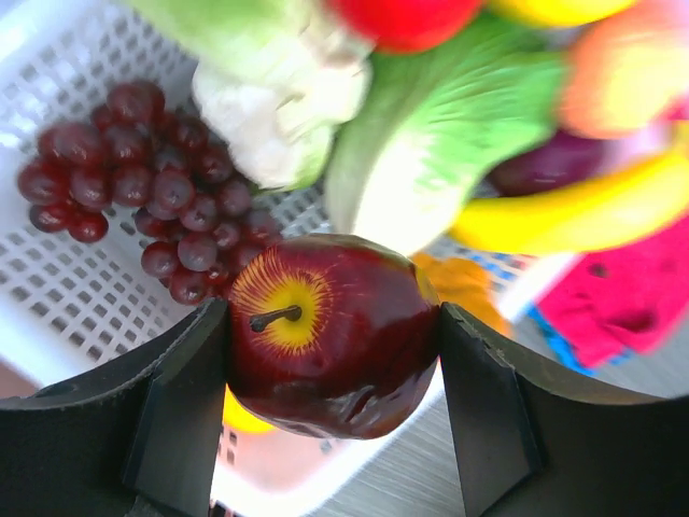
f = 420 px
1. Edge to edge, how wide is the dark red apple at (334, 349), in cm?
6.4 centimeters
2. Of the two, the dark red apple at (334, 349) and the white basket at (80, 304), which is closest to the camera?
The dark red apple
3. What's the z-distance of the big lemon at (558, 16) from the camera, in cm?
19.8 centimeters
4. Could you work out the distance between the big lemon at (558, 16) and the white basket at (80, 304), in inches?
10.8 inches
